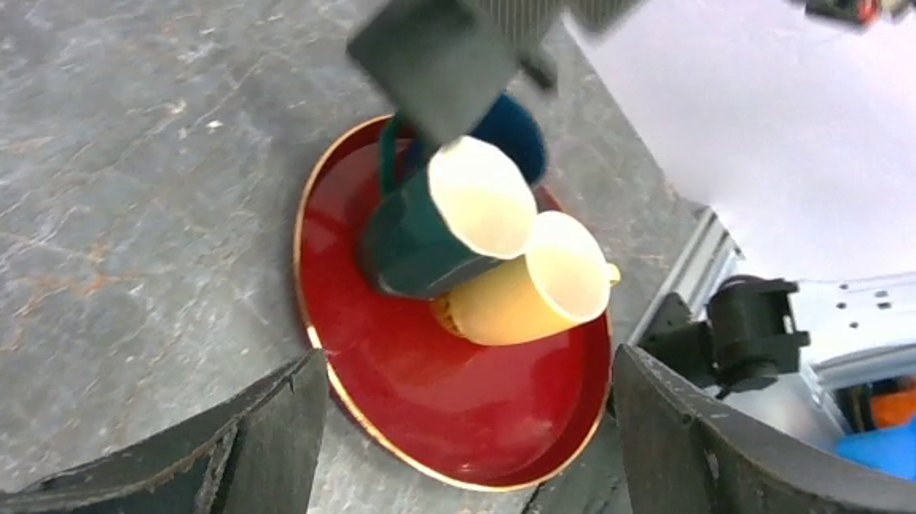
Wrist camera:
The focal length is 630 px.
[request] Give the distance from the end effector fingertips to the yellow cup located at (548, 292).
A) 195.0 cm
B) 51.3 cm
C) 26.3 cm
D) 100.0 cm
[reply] C)
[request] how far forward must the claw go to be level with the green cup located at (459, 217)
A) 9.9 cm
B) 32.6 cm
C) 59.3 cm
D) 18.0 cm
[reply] D)
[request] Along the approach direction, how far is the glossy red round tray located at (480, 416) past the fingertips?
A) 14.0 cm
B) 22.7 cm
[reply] A)
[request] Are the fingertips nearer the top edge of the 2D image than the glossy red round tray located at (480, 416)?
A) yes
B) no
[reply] A)
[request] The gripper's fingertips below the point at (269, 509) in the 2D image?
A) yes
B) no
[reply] B)
